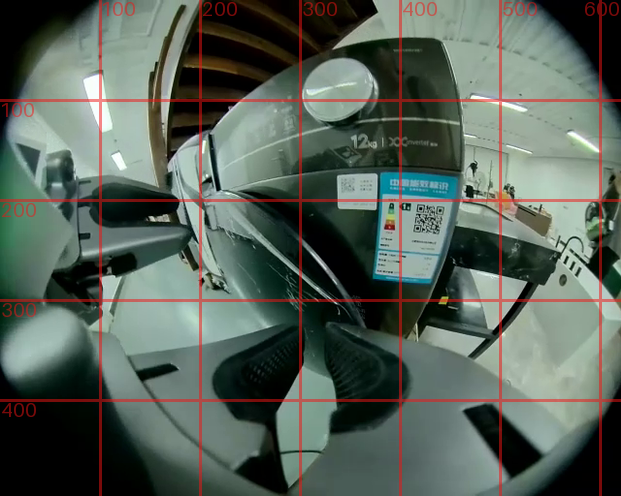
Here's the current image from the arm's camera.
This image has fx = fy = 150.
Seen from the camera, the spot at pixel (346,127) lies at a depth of 11 cm.
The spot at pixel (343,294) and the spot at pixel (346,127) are 17 cm apart.
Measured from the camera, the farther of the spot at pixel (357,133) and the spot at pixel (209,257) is the spot at pixel (209,257).
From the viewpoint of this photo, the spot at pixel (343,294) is 14 cm away.
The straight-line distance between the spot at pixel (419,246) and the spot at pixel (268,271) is 18 cm.
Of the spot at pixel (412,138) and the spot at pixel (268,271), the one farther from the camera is the spot at pixel (268,271).
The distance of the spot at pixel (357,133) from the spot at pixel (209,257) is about 101 cm.
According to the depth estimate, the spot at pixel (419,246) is 13 cm from the camera.
